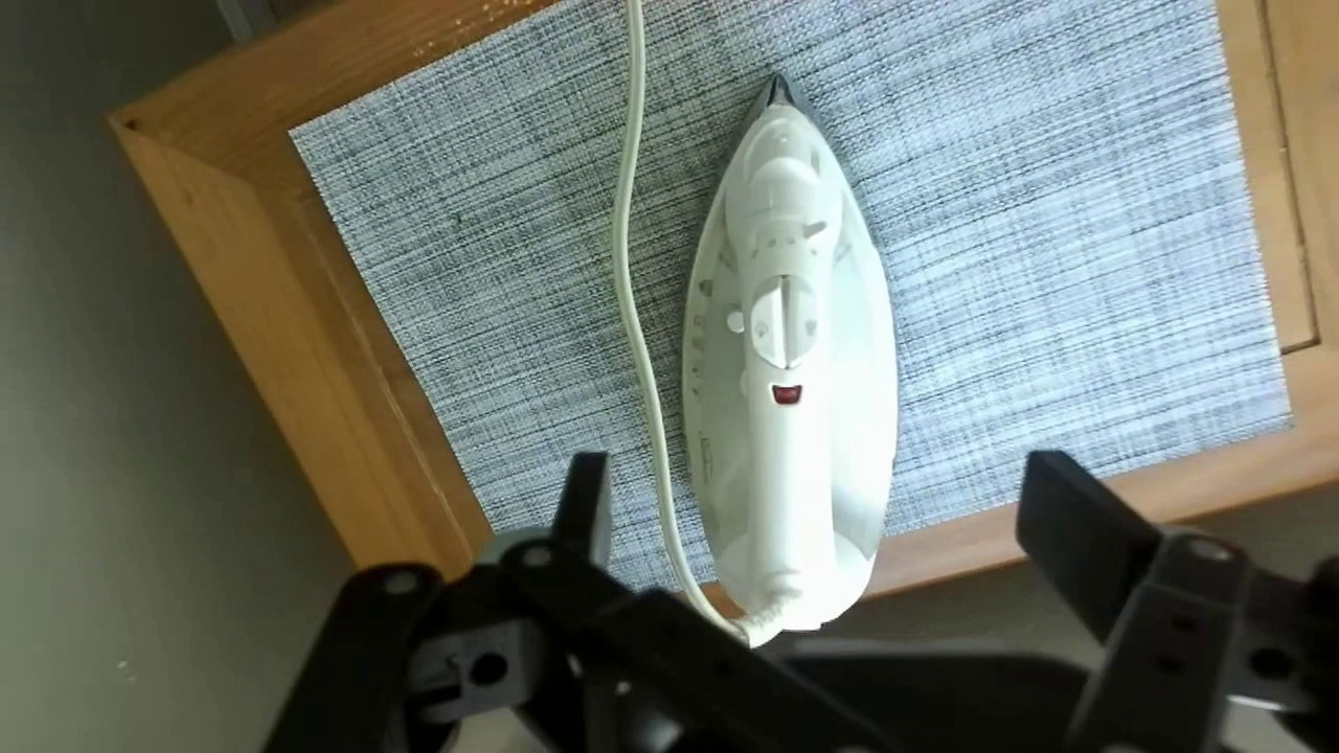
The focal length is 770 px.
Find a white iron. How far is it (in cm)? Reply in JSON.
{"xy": [788, 320], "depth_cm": 29.2}
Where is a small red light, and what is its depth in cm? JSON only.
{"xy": [783, 393], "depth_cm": 30.4}
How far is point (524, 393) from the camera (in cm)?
46.0
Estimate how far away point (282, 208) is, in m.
0.439
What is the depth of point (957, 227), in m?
0.397
